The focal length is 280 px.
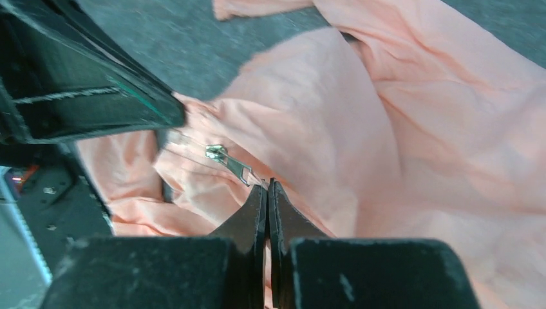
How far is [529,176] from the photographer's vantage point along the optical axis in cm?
26.4

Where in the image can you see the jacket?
(373, 122)

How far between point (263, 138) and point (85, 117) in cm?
9.9

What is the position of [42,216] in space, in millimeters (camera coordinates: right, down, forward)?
(-340, 91, 409)

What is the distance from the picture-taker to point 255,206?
0.343ft

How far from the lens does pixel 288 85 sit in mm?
182

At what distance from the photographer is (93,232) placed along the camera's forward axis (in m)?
0.386

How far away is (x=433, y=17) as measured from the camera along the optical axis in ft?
0.879

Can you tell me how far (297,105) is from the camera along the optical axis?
168mm

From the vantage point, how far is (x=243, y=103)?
0.155 metres

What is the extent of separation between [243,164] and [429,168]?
0.760 feet

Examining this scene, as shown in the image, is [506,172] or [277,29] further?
[277,29]

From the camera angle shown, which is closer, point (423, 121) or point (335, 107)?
point (335, 107)

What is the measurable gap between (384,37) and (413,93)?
7.0 cm

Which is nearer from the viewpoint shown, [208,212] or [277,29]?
[208,212]

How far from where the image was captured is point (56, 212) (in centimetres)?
40.5

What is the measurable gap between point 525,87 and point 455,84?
60 millimetres

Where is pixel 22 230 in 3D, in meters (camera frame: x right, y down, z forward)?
(-0.376, 0.113, 0.417)
